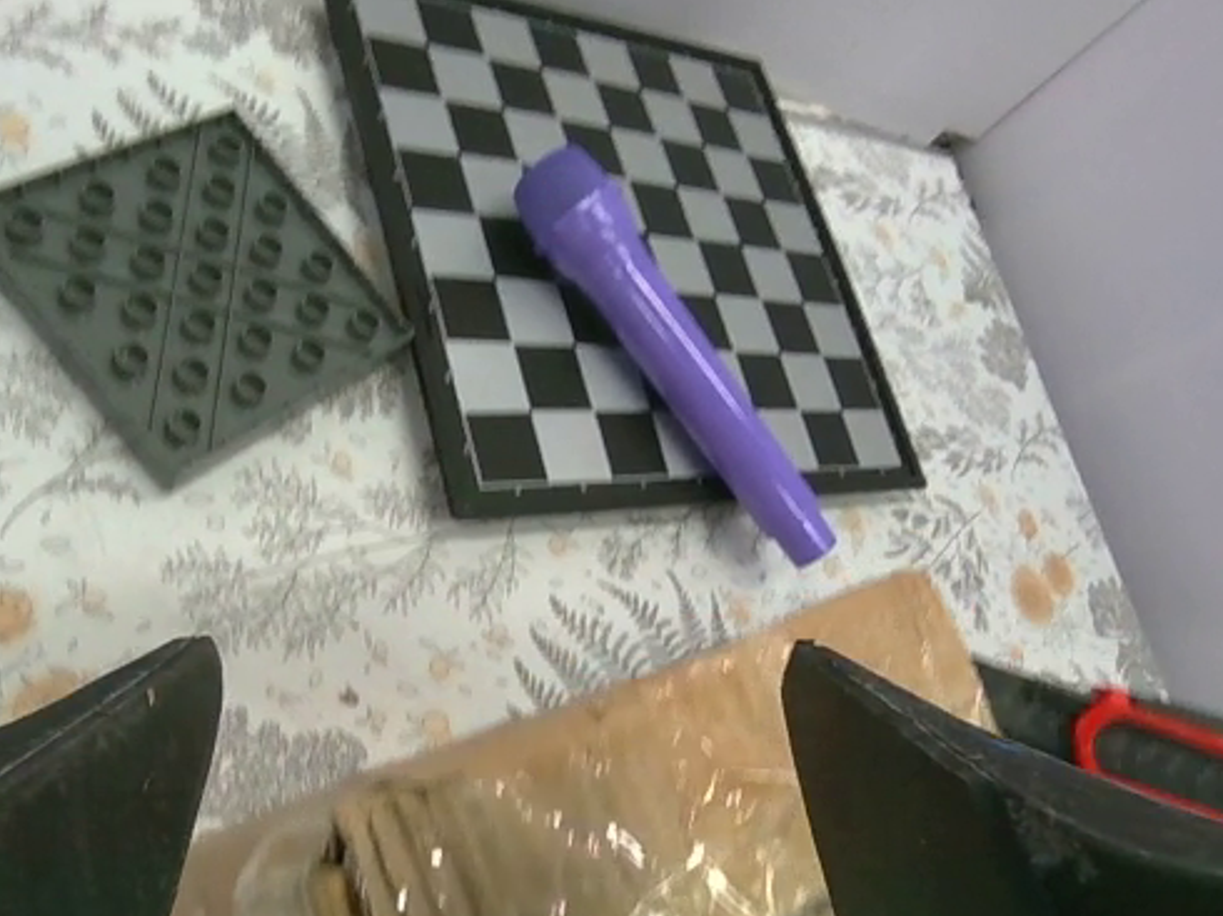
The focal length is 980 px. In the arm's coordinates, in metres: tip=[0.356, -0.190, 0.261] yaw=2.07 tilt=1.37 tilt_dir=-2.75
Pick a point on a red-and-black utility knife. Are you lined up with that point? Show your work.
Red-and-black utility knife: at (1211, 764)
Spot straight below the gripper: (173, 870)
Error right in the image ≈ 0.183 m
Error up in the image ≈ 0.007 m
Image right, in the arm's axes = (cos(yaw), sin(yaw)) = (cos(2.07), sin(2.07)) = (-0.479, 0.878)
Image up, in the arm's axes = (-sin(yaw), cos(yaw)) = (-0.878, -0.479)
Move = error right × image right + error up × image up = 0.183 × (-0.479, 0.878) + 0.007 × (-0.878, -0.479) = (-0.094, 0.157) m
Target = tip + move = (0.356, -0.190) + (-0.094, 0.157) = (0.262, -0.033) m
Distance to move = √((-0.094)² + 0.157²) = 0.183 m
Lined up (within 0.02 m)? 0.183 ≥ 0.02, so no
